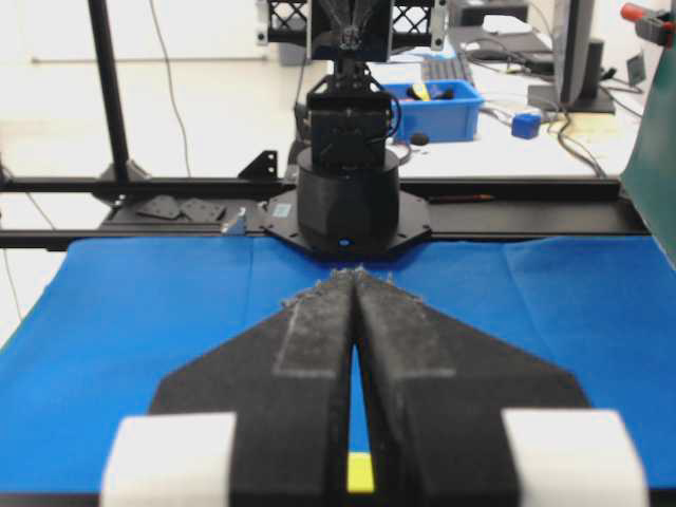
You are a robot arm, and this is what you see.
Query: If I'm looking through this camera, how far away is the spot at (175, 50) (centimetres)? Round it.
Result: 386 cm
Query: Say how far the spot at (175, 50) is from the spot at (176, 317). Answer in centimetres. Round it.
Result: 354 cm
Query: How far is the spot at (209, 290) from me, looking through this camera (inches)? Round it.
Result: 27 in
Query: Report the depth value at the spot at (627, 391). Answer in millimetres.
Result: 551 mm
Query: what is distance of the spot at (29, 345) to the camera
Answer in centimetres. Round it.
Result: 60 cm
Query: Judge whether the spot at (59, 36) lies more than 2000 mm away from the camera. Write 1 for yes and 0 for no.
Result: 1
